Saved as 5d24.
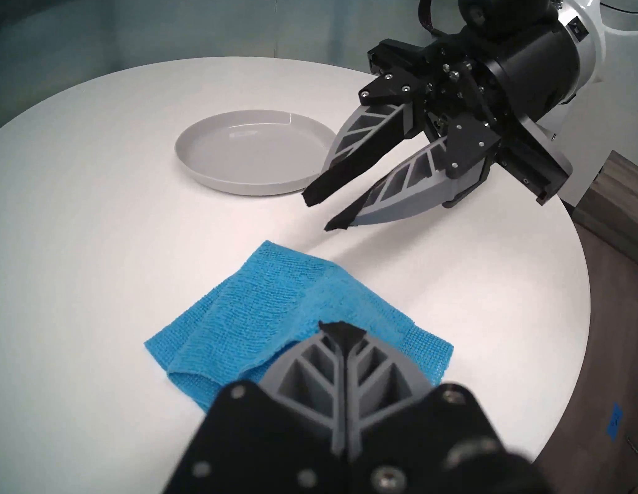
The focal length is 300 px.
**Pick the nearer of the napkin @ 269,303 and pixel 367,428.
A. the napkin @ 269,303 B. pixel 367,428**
B

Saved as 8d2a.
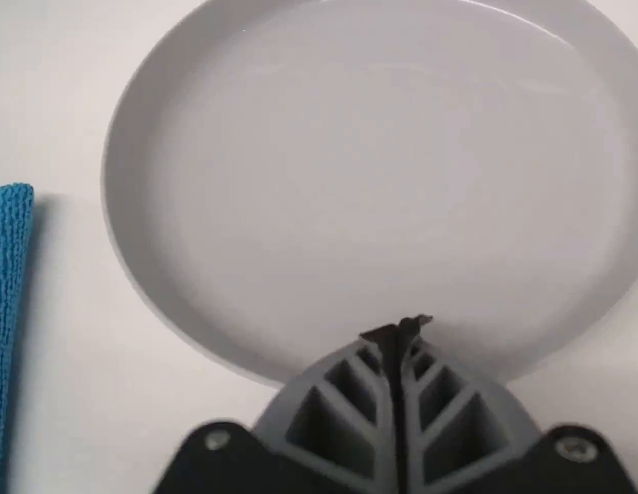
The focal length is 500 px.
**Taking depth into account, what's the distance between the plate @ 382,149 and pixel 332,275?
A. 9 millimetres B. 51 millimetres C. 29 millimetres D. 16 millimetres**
B

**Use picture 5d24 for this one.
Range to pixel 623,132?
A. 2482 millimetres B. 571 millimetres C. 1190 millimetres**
C

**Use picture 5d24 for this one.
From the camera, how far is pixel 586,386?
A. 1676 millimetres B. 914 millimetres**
B

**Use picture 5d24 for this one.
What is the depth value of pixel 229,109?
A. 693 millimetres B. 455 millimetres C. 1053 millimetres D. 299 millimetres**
B

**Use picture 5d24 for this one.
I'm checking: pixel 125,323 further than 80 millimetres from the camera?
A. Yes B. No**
A

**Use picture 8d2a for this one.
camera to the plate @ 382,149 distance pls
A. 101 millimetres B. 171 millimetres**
B

